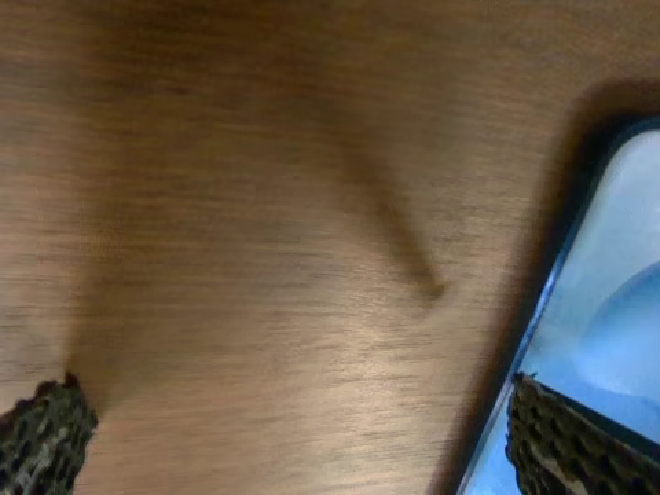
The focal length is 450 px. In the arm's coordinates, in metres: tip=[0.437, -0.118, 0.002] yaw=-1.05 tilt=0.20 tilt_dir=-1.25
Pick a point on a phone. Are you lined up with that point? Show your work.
Phone: at (631, 338)
Going straight down, the gripper lands at: (286, 365)
Gap right in the image: about 0.087 m
Gap up in the image: about 0.003 m
Image right, in the arm's axes = (cos(yaw), sin(yaw)) = (cos(-1.05), sin(-1.05)) = (0.498, -0.867)
Image up, in the arm's axes = (-sin(yaw), cos(yaw)) = (0.867, 0.498)
Move = gap right * image right + gap up * image up = 0.087 * (0.498, -0.867) + 0.003 * (0.867, 0.498) = (0.046, -0.074) m
New position = tip + move = (0.437, -0.118) + (0.046, -0.074) = (0.483, -0.192) m
Distance to move = sqrt(0.046^2 + (-0.074)^2) = 0.087 m
Lined up (within 0.02 m)? 0.087 >= 0.02, so no
